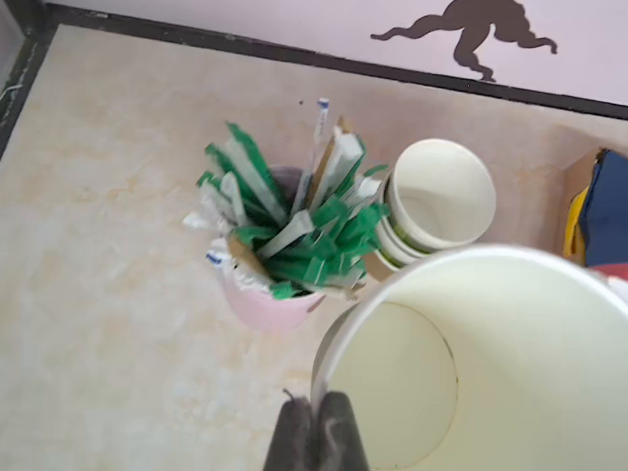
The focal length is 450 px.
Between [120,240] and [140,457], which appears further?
[120,240]

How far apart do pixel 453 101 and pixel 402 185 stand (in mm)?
263

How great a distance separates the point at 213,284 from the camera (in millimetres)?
490

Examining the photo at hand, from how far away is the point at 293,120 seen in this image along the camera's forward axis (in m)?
0.561

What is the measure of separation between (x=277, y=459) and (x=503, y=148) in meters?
0.590

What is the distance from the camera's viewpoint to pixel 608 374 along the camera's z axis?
0.122 m

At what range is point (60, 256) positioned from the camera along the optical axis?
0.476 m

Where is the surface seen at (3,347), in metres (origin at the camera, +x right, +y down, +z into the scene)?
(-0.295, 0.096, 0.445)

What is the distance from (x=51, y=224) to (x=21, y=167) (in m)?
0.076

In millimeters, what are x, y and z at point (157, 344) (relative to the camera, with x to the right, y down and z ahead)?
(-155, 97, 465)

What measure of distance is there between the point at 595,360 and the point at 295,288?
9.07 inches

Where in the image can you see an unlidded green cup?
(566, 378)

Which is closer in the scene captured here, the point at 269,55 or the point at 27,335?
the point at 27,335

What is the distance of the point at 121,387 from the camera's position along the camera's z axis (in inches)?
17.74

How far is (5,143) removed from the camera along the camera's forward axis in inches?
19.89

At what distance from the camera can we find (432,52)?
608mm

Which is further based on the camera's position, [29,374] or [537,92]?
[537,92]

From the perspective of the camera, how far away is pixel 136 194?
506mm
